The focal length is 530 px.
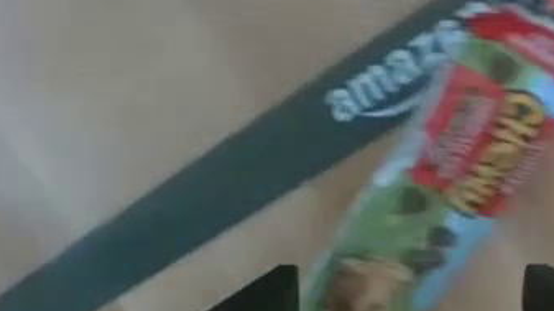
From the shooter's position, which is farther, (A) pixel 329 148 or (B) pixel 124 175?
(B) pixel 124 175

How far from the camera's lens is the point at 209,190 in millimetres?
178

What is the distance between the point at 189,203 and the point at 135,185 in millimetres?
20

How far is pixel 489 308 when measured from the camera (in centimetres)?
15.2

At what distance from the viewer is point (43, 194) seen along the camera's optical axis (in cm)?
20.2

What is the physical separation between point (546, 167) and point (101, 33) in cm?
14.1

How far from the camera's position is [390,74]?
15.0 cm

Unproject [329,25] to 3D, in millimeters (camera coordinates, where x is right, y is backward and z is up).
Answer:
(15, -153, 36)

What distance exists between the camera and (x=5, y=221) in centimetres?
21.1

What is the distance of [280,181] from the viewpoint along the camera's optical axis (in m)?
0.17

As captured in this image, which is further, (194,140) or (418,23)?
(194,140)

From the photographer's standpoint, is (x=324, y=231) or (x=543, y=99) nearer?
(x=543, y=99)

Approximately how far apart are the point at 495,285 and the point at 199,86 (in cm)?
10.9

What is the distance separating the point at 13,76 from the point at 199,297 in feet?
0.32

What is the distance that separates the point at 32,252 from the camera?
0.688 ft

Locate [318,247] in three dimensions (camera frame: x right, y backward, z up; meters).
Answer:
(0.013, -0.169, -0.029)

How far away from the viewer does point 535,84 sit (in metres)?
0.12

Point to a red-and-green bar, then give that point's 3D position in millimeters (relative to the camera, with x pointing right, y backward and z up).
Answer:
[467, 165], at (47, -126, -2)
